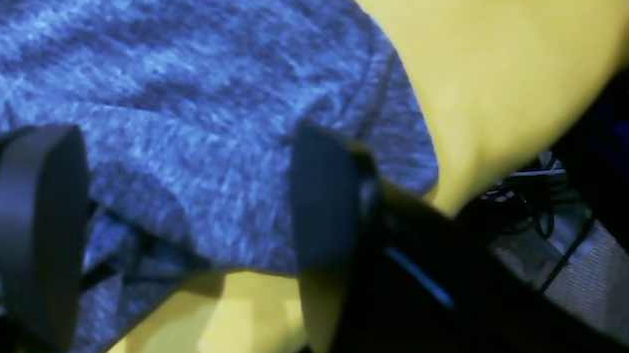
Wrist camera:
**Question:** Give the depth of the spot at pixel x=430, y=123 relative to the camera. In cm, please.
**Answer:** 15.6 centimeters

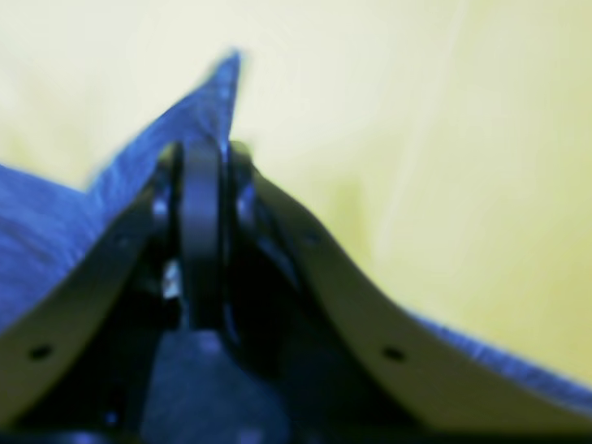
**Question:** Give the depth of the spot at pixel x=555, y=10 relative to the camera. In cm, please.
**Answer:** 12.7 centimeters

